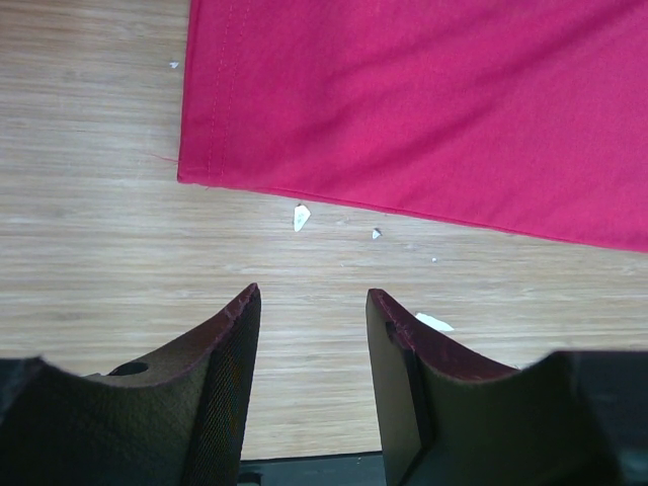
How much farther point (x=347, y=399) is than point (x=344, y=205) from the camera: 8 cm.
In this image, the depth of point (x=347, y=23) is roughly 18 cm.
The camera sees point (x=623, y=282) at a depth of 29 cm.
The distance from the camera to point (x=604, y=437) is 3 cm.
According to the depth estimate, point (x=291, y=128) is 20 cm from the camera.
